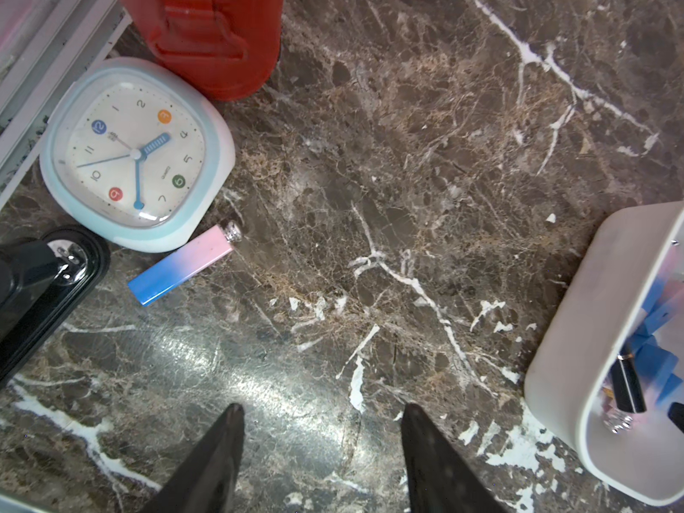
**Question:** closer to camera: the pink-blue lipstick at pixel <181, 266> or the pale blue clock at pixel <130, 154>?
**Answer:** pale blue clock

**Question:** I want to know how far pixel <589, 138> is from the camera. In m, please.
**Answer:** 0.300

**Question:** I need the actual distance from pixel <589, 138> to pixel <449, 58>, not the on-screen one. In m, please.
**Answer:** 0.167

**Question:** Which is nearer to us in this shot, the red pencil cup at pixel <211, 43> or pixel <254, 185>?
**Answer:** red pencil cup at pixel <211, 43>

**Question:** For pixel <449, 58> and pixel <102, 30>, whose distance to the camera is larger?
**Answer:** pixel <449, 58>

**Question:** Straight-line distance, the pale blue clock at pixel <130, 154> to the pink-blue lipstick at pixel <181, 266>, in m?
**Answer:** 0.069

